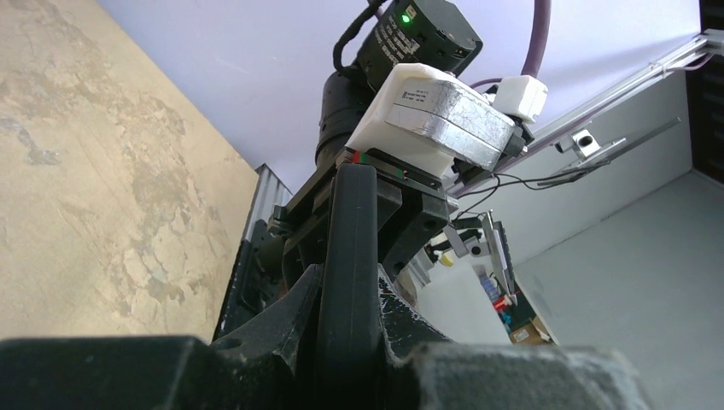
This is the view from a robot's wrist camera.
**Question:** Give the depth of the spot at (259, 251) relative to the camera. Tell me briefly.
**Answer:** That's 57.1 centimeters.

**Question:** Compute the depth difference, the spot at (673, 160) minus the spot at (424, 232). Tell me briefly.
**Answer:** Roughly 279.3 centimeters farther from the camera.

**Question:** Estimate how far the spot at (673, 160) lies from the spot at (424, 232) in the physical scene. Tell me briefly.
**Answer:** About 376.6 centimeters apart.

**Question:** the spot at (372, 126) vs the spot at (398, 311), which is further away
Tell me briefly.
**Answer:** I'd go with the spot at (372, 126).

**Question:** Give an estimate of the distance between the spot at (80, 182) and the spot at (259, 251). Tell me briefly.
**Answer:** I'd say 25.2 centimeters.

**Question:** Range to the spot at (562, 308)? Tell me briefly.
**Answer:** Depth: 303.7 centimeters.

**Question:** Estimate the true distance between the spot at (372, 126) and the spot at (562, 308). Tell me briefly.
**Answer:** The distance is about 340.4 centimeters.

